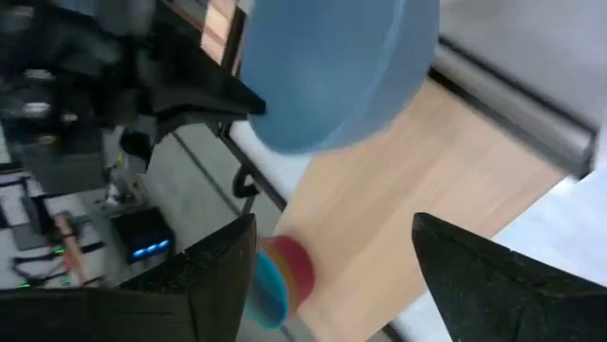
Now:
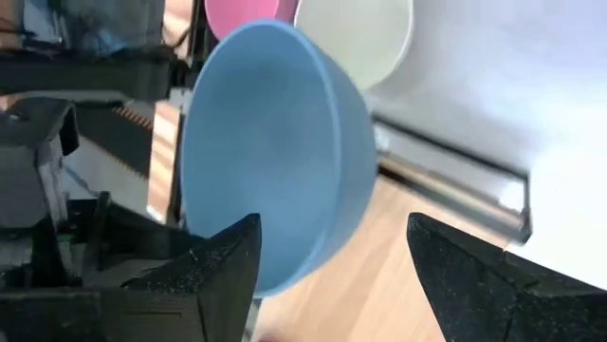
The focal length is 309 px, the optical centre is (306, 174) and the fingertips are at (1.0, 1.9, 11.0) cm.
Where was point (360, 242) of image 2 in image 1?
[394, 154]
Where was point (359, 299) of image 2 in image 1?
[385, 213]
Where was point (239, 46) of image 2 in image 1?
out of view
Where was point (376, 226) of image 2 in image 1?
[415, 141]
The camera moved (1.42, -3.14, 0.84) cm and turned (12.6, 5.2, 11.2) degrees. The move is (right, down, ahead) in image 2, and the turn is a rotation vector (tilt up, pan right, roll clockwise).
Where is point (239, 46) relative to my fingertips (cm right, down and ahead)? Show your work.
Match in image 1: out of view, so can't triangulate
Depth by eye ≈ 18.2 cm
Right of the camera = (x - centre x) × depth / focal length = (239 - 306) × 18.2 / 309 = -3.9 cm
Down from the camera = (y - centre y) × depth / focal length = (46 - 174) × 18.2 / 309 = -7.5 cm
From the fingertips = (right, down, depth) - fingertips = (-3.9, -7.5, 18.2) - (1.0, 1.9, 11.0) = (-4.9, -9.4, 7.2) cm
Between the fingers? no
